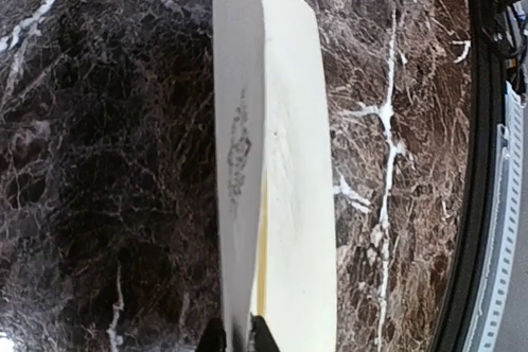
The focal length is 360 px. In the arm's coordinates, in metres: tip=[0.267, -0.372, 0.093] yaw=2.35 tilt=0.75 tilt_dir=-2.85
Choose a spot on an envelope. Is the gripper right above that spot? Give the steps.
Envelope: pixel (295, 200)
Where the gripper would land: (171, 286)
Error right in the image ≈ 0.046 m
Error up in the image ≈ 0.039 m
Image right, in the arm's axes = (cos(yaw), sin(yaw)) = (cos(2.35), sin(2.35)) = (-0.703, 0.711)
Image up, in the arm's axes = (-sin(yaw), cos(yaw)) = (-0.711, -0.703)
Move = error right × image right + error up × image up = 0.046 × (-0.703, 0.711) + 0.039 × (-0.711, -0.703) = (-0.060, 0.005) m
Target = tip + move = (0.267, -0.372) + (-0.060, 0.005) = (0.207, -0.367) m
Length of the move = √((-0.060)² + 0.005²) = 0.060 m
Lined up (within 0.02 m)? 0.060 ≥ 0.02, so no
